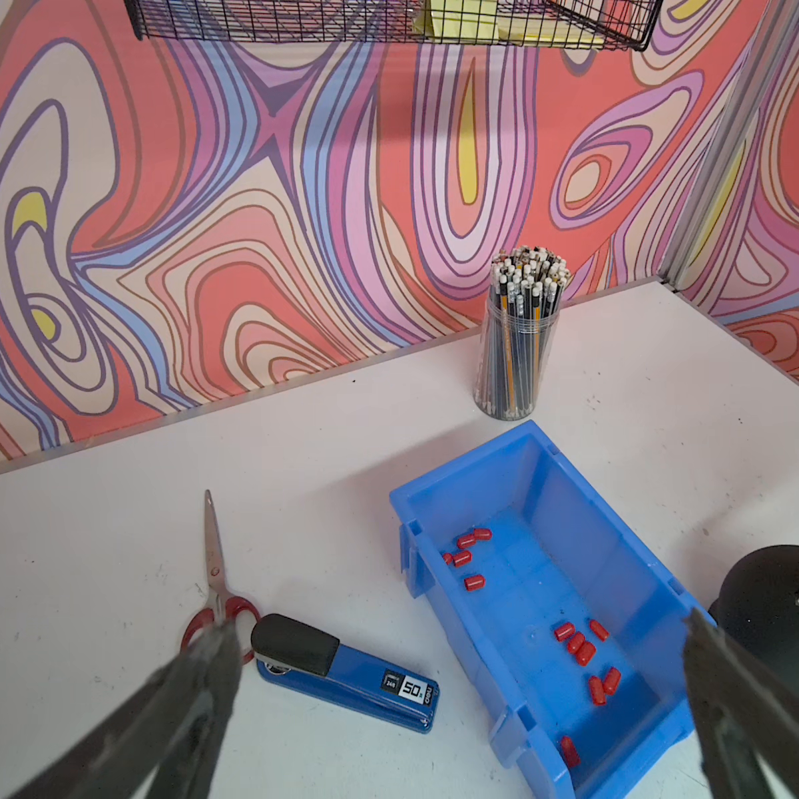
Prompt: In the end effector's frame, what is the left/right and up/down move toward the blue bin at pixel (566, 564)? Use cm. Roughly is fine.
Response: It's 11 cm right and 25 cm down in the gripper's frame.

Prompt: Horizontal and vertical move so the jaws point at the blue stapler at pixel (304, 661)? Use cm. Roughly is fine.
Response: Move 11 cm left and 22 cm down.

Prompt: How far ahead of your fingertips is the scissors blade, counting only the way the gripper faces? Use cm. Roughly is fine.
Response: Approximately 24 cm.

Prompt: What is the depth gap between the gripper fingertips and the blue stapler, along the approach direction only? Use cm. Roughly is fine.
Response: 15 cm ahead.

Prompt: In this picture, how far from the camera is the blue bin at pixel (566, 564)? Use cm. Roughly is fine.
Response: 44 cm from the camera.

